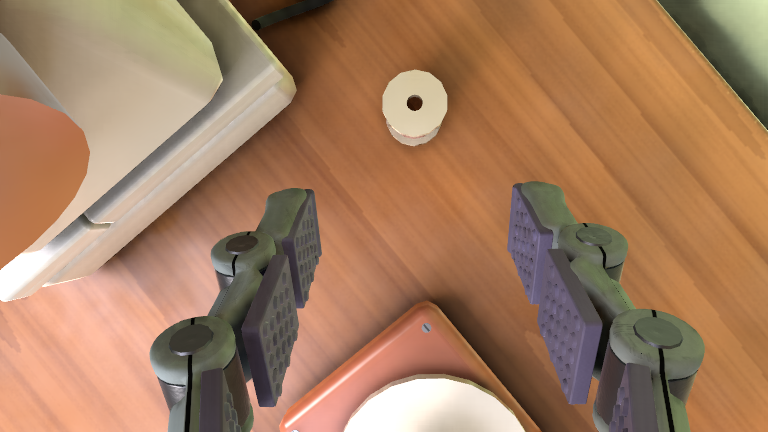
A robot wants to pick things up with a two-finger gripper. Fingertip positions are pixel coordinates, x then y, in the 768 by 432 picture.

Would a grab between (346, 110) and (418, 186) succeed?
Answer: No

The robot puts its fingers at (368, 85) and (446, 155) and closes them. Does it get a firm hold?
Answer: Yes

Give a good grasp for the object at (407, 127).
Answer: [[365, 112], [462, 115]]

